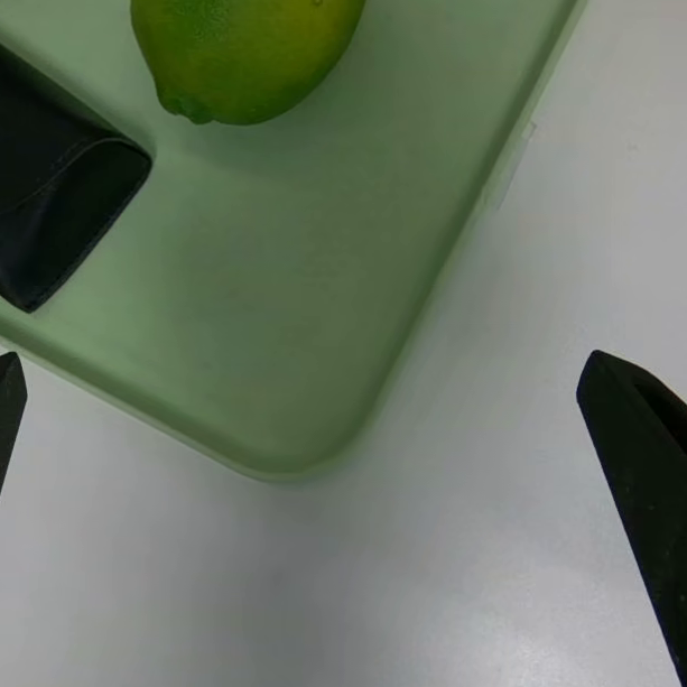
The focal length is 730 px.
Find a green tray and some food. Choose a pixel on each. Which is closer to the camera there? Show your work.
Green tray: pixel (233, 314), depth ≈ 25.3 cm
Food: pixel (243, 53), depth ≈ 19.8 cm
Comparison: 19.8 < 25.3
Closer to the camera: food
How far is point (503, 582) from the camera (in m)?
0.235
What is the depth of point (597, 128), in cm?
22.6
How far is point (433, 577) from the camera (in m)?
0.240
